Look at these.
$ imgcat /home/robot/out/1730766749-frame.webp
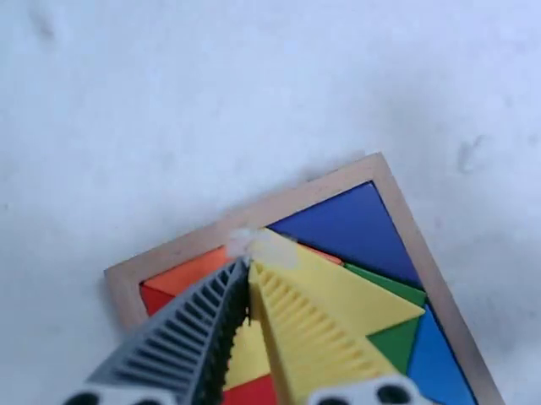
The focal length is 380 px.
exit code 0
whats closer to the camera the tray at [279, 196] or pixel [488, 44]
tray at [279, 196]
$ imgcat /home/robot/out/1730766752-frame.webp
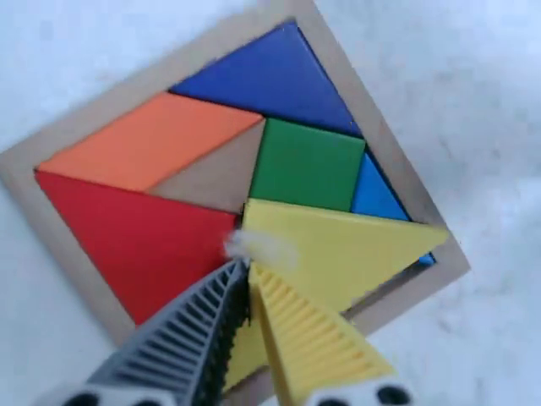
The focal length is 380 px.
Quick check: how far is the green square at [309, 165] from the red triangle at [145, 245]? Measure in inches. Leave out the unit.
2.4
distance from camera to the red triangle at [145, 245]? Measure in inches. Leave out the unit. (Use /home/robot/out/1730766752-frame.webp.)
5.1
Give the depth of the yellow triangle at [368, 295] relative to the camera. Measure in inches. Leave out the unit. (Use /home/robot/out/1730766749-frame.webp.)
5.8
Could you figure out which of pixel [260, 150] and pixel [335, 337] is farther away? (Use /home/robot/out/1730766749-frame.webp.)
pixel [260, 150]
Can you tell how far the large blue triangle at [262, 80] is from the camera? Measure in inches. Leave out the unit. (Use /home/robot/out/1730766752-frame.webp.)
5.0
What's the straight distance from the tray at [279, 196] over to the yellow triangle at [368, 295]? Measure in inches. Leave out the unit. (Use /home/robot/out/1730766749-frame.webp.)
2.0
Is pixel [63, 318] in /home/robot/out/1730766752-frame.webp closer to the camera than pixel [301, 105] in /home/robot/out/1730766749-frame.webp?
Yes.
